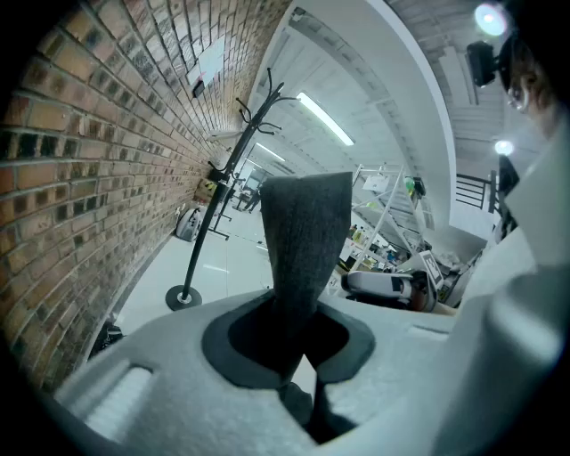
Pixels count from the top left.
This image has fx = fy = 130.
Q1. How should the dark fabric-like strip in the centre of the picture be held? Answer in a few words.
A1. Pinch it firmly between the jaws

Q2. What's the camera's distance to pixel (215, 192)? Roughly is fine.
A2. 0.7 meters.

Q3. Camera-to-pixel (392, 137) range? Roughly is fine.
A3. 1.5 meters.

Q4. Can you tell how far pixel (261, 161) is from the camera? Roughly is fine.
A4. 4.5 meters.

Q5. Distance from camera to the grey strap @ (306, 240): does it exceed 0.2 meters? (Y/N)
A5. N.

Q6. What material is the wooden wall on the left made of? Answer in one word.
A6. Brick

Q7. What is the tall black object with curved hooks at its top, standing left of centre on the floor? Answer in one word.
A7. Rack

